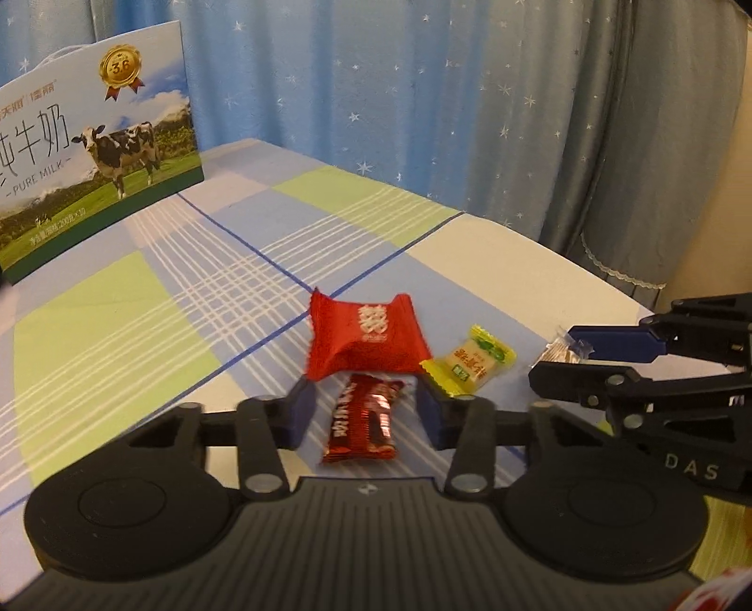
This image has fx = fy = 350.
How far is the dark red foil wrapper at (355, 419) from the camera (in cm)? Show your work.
Real span: about 2.5 cm
Opposite edges: (332, 417), (390, 423)
Apparent span = sqrt((390 - 332)^2 + (423 - 417)^2) = 58 px
Depth = focal length * real span / apparent span = 350 * 2.5 / 58 = 15.1 cm
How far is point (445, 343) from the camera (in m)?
0.195
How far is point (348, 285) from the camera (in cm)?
23.0
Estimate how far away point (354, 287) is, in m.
0.228
